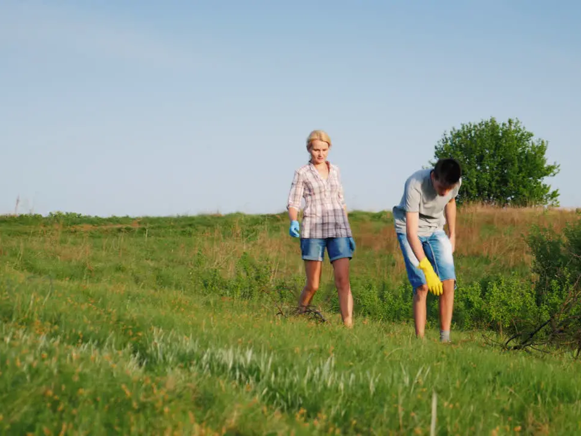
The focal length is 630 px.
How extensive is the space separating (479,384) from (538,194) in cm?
3533

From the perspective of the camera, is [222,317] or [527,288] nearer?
[222,317]

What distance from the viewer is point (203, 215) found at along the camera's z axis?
82.9 ft

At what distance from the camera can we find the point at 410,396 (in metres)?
3.28

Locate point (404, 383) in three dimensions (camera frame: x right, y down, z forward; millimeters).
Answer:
(658, 951, 3600)

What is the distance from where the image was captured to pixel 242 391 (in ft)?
10.4

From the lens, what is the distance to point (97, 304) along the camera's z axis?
5.92 m

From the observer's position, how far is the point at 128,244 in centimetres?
1773

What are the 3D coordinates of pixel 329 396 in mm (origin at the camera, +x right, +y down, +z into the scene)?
(202, 925, 3242)

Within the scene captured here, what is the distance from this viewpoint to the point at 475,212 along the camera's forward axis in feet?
72.4

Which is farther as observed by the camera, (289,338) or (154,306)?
(154,306)

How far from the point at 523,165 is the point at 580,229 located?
2729 cm

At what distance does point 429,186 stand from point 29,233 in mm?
16924

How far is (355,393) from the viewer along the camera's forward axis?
334 cm

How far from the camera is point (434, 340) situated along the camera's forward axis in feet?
20.5

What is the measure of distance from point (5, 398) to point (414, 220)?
14.1 feet

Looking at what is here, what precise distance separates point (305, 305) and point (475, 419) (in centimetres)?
427

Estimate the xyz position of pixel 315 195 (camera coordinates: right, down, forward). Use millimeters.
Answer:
(275, -254, 7014)

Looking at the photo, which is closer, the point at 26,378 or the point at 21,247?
the point at 26,378

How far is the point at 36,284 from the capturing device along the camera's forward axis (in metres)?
6.32

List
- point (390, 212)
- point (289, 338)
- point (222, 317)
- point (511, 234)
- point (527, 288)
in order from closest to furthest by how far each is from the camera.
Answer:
point (289, 338), point (222, 317), point (527, 288), point (511, 234), point (390, 212)

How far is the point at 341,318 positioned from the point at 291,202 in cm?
221

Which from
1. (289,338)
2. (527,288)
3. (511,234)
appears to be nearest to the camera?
(289,338)
